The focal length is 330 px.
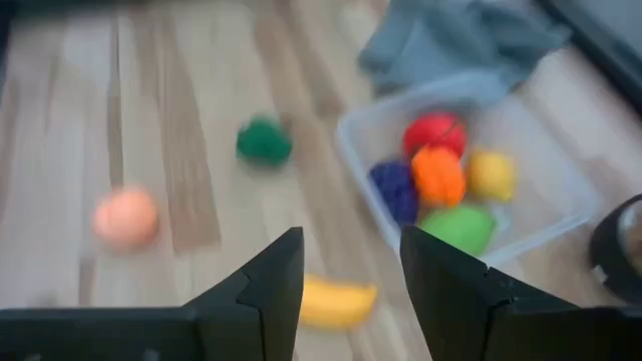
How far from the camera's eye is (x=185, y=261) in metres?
0.307

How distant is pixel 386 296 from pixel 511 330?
0.253 meters

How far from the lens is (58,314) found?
3.5 centimetres

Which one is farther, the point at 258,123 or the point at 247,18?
the point at 247,18

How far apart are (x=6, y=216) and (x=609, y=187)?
62.3 cm

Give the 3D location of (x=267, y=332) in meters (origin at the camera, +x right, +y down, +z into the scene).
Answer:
(-0.011, 0.030, 0.064)

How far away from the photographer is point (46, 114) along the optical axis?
387 mm

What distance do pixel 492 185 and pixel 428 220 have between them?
73mm

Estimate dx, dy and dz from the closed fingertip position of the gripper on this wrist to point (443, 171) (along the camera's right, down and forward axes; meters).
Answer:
(0.093, -0.027, 0.169)

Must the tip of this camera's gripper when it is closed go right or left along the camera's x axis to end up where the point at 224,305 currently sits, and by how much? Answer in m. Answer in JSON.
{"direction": "left", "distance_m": 0.028}

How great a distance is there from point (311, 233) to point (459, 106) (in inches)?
7.96

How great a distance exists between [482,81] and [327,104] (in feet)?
0.551

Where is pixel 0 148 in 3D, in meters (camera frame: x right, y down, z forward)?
(-0.364, -0.038, 0.365)

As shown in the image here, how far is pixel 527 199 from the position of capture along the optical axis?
33.4cm

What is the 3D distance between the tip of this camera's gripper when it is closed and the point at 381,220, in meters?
0.151

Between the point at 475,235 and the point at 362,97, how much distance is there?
8.27 inches

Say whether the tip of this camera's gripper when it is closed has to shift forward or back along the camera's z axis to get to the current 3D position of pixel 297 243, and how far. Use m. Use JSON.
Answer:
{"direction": "back", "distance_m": 0.018}

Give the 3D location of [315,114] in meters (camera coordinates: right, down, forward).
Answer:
(-0.008, -0.080, 0.385)

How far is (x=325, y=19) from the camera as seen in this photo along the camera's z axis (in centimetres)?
46.3

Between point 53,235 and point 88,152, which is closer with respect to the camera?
point 53,235

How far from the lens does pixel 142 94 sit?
40.1cm

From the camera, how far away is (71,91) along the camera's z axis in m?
0.404

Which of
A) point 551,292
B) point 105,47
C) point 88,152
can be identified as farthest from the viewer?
point 105,47

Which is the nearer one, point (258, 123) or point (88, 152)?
point (258, 123)

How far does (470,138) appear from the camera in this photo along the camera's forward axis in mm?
367

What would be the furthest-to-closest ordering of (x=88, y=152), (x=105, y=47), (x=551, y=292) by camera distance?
(x=105, y=47), (x=88, y=152), (x=551, y=292)

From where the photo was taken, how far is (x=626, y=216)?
262mm
